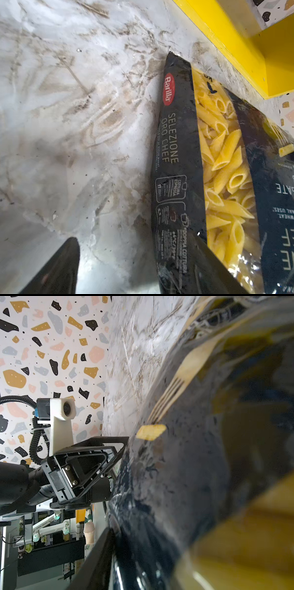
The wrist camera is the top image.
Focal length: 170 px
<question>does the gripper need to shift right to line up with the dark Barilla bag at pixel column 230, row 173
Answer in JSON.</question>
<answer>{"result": true}</answer>
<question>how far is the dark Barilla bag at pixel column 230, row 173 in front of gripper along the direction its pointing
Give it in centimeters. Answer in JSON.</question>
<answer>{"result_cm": 5.9}</answer>
